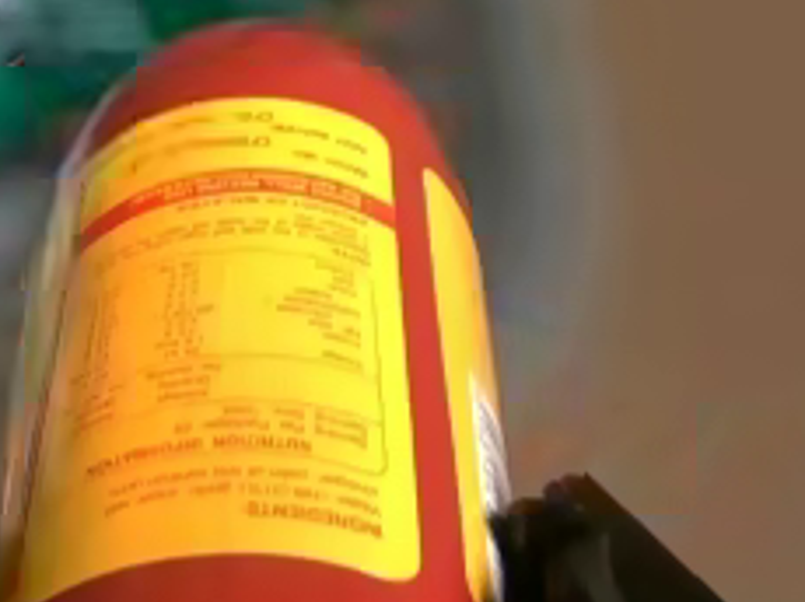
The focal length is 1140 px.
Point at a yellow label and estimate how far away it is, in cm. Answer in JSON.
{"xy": [215, 411], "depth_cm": 7.9}
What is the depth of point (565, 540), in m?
0.077
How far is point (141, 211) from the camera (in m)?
0.094
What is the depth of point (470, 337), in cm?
9.7
